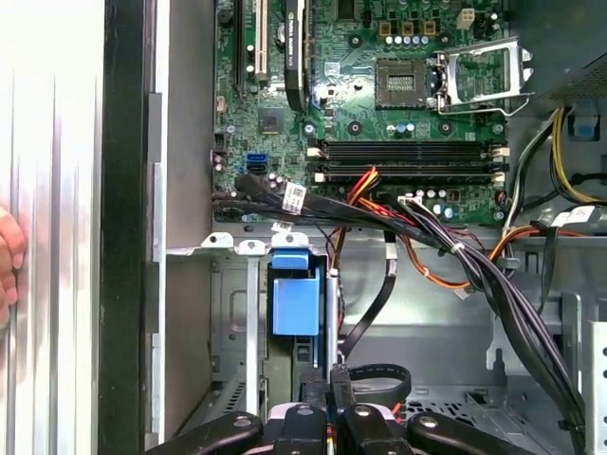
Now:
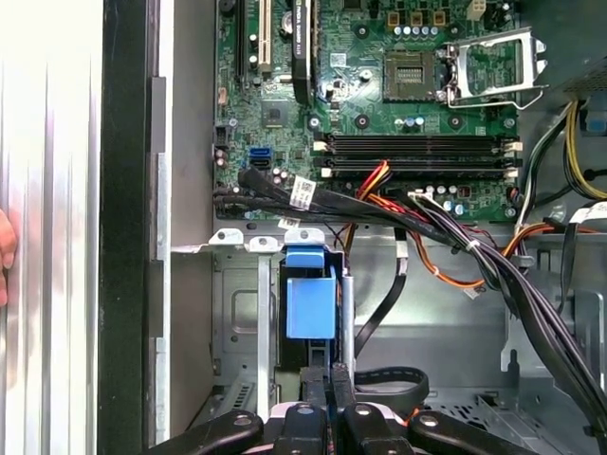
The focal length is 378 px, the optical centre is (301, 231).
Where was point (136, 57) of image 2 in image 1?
[134, 75]
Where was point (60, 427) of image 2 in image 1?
[66, 420]
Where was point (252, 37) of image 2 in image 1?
[249, 47]
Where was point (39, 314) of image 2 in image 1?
[47, 310]
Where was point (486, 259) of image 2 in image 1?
[470, 261]
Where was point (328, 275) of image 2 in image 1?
[313, 276]
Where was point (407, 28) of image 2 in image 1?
[398, 38]
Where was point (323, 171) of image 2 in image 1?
[317, 176]
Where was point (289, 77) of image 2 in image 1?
[284, 86]
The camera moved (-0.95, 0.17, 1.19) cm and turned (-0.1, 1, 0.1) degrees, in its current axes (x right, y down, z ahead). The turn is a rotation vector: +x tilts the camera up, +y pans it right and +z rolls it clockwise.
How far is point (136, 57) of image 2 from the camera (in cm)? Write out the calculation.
In image 1: (134, 75)
Lens distortion: small
With the camera's turn undone = (134, 75) rotated by (0.1, -1, -0.1) degrees = (126, 73)
Shift in y = 73 - 57 = 16 px
Pixels from centre = 73 - 231 = -158 px
Depth = (focal length × move down - pixels from centre × move ahead) / shift = (378 × 0.17 - (-158) × 1.19) / 16 = (64.26 - (-188.02)) / 16 = 252.28 / 16 = 15.8 cm
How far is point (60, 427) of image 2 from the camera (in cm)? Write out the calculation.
In image 1: (66, 420)
Lens distortion: small
With the camera's turn undone = (66, 420) rotated by (0.1, -1, -0.1) degrees = (57, 422)
Shift in y = 422 - 427 = -5 px, too small to triangulate
Estimated depth ≈ 32.5 cm
